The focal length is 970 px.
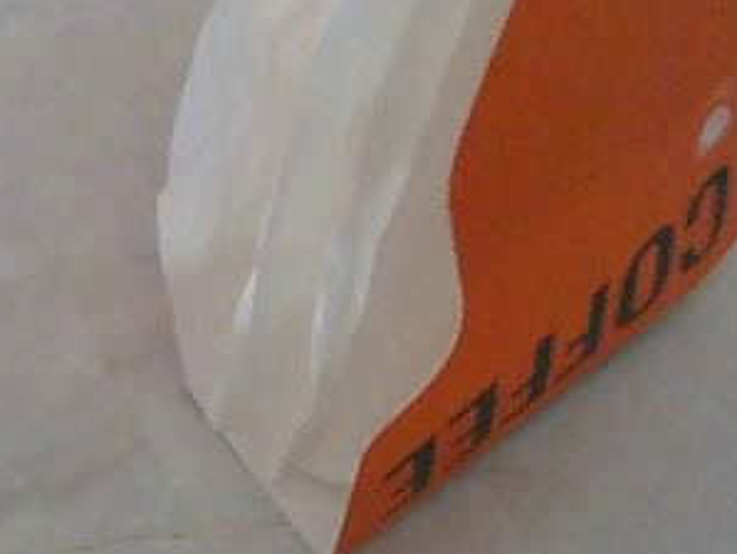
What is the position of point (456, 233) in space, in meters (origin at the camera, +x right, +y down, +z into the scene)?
(0.012, -0.006, 0.146)

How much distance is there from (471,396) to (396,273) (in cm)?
3.0

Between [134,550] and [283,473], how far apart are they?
0.113ft

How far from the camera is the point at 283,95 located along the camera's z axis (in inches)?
6.57

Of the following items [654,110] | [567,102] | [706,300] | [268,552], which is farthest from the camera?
[706,300]

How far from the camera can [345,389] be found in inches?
6.89

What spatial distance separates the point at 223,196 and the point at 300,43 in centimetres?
3.1

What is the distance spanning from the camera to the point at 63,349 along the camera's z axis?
0.732ft

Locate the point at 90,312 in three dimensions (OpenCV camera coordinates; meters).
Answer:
(-0.068, 0.009, 0.230)

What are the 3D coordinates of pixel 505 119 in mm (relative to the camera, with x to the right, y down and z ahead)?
(19, -22, 142)

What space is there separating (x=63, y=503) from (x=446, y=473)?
0.263ft

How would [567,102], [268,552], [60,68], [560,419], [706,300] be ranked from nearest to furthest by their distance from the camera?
[567,102] → [268,552] → [560,419] → [706,300] → [60,68]

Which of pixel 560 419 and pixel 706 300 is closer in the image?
pixel 560 419

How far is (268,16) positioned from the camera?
0.549 ft

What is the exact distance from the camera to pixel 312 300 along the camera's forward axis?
0.171m

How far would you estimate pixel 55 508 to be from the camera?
199 mm

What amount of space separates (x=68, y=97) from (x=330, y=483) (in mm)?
147

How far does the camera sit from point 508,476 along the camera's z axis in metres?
0.207

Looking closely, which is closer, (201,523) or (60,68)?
(201,523)

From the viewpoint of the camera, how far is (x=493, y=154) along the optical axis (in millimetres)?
144

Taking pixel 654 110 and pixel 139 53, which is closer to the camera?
pixel 654 110

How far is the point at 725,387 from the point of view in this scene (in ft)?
0.724

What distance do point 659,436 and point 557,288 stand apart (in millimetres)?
54
